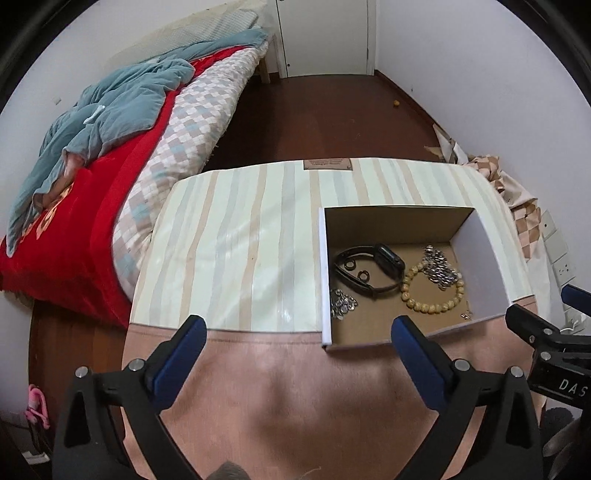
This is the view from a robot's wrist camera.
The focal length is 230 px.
[request] In this photo, does pixel [232, 184] lie less than 19 centimetres from the point the shot was taken from? Write 1 for yes and 0 for no.
[reply] 0
[request] In this photo, does pixel [167, 90] lie less than 21 centimetres from the point the shot was taken from? Write 1 for yes and 0 for no.
[reply] 0
[request] In this photo, does pixel [396, 116] lie less than 60 centimetres from the point the shot was taken from? Write 1 for yes and 0 for no.
[reply] 0
[request] In this photo, does pixel [395, 429] lie less than 32 centimetres from the point the shot was taken from? Write 1 for yes and 0 for no.
[reply] 1
[request] In this photo, does pixel [450, 224] lie less than 50 centimetres from the point the shot was taken from? Write 1 for yes and 0 for no.
[reply] 1
[request] In this photo, does pixel [273, 383] lie less than 8.1 centimetres from the point the shot was taken from? Write 1 for yes and 0 for no.
[reply] 0
